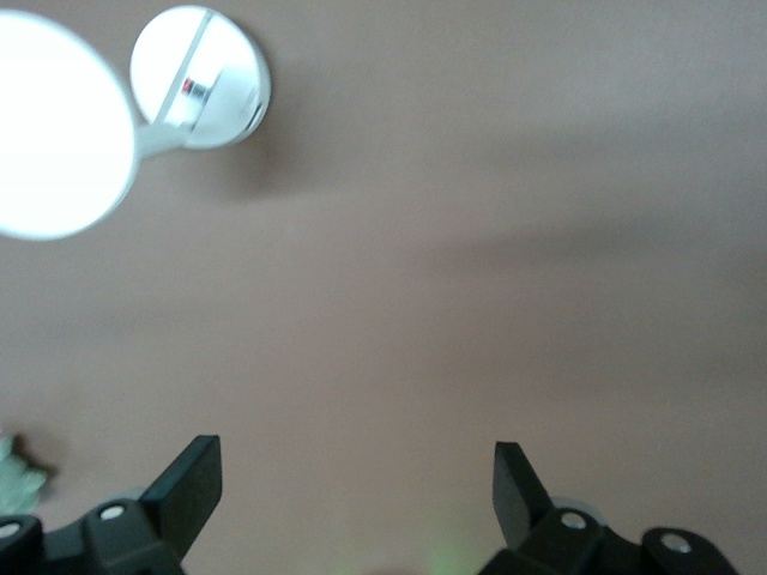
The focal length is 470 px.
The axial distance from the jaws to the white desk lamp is 11.1cm.
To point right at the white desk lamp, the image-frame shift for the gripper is up.
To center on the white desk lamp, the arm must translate left.
